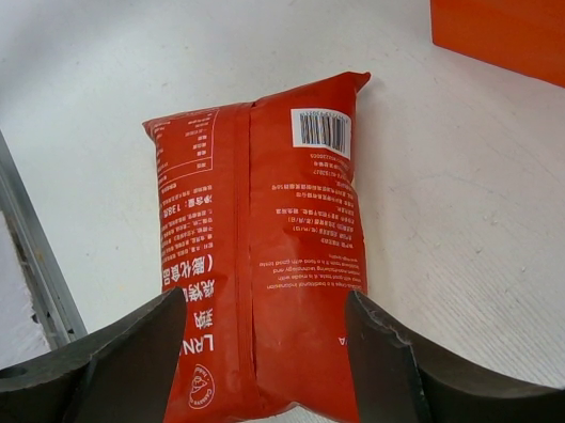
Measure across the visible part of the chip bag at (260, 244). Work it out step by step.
Physical size ≈ 20.8 cm
Edge pixels: (256, 101), (266, 416)
Apparent size = √((266 - 256)² + (416 - 101)²) = 315 px
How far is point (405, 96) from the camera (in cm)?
33.5
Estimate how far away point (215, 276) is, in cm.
25.4
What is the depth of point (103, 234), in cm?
41.8
